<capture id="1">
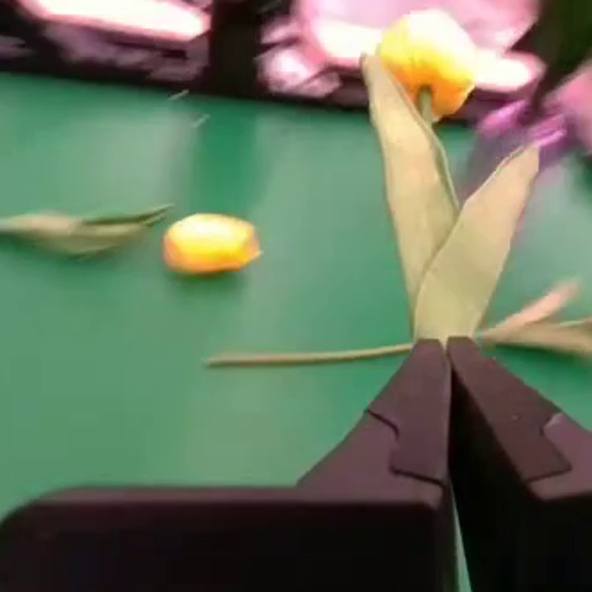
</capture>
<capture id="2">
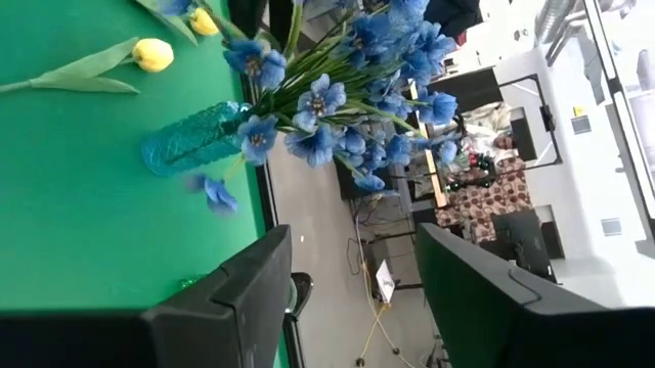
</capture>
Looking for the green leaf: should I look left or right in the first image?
right
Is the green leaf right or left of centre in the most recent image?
left
